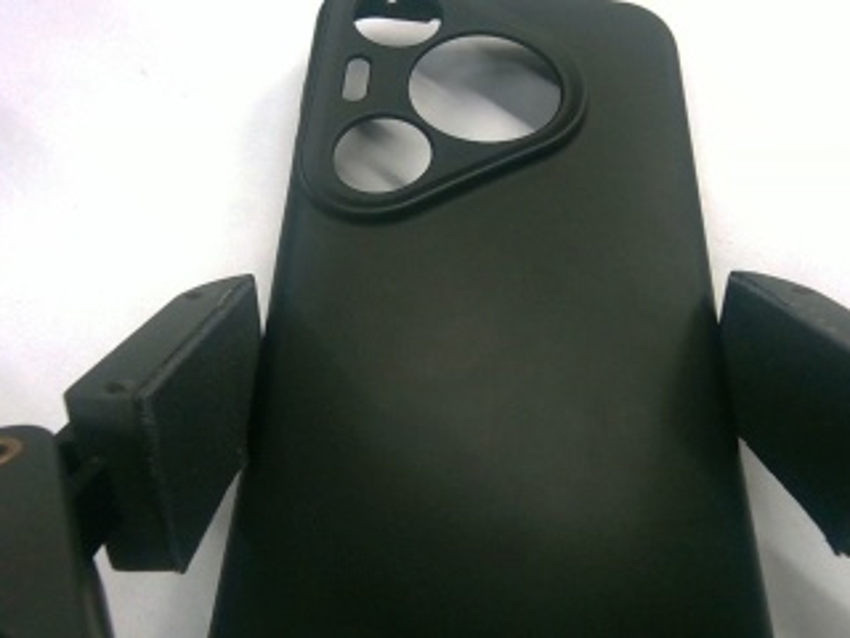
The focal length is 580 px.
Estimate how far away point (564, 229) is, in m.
0.089
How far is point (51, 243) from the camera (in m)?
0.113
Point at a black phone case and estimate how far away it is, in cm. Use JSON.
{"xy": [492, 493], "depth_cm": 7.4}
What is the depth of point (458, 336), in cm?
8.3
